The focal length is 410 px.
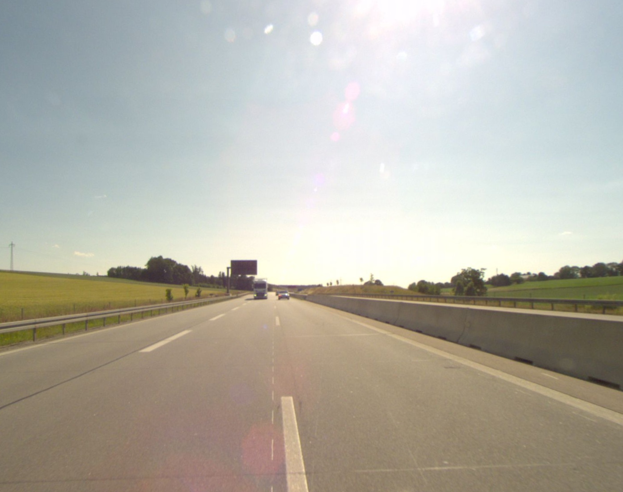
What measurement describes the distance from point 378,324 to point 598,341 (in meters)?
11.6

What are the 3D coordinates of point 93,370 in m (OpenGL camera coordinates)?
(-4.82, -2.73, -8.31)

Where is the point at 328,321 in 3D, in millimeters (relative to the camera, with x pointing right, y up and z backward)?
(762, -3728, -19632)

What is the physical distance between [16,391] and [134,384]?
2053 millimetres

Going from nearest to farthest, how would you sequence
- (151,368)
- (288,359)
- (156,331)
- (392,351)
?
(151,368) → (288,359) → (392,351) → (156,331)

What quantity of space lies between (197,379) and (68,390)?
2.26 metres

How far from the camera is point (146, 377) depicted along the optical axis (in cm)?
764

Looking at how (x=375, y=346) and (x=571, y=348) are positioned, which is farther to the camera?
(x=375, y=346)

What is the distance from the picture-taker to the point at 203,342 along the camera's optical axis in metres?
12.7

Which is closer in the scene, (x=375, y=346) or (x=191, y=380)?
(x=191, y=380)

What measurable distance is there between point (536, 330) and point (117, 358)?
981cm

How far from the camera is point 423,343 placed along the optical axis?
11.8m

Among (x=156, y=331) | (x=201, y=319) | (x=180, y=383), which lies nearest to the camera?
(x=180, y=383)

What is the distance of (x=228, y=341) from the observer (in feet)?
42.8

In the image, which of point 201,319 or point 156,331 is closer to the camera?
point 156,331

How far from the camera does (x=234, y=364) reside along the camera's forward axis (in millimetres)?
8799

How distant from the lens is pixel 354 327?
649 inches

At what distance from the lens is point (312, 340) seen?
41.8ft

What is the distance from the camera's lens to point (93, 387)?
682 cm

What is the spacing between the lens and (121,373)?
319 inches

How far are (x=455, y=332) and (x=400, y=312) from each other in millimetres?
5476

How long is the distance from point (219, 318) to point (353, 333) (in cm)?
1149

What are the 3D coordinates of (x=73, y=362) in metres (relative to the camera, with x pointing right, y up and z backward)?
(-6.05, -2.92, -9.55)
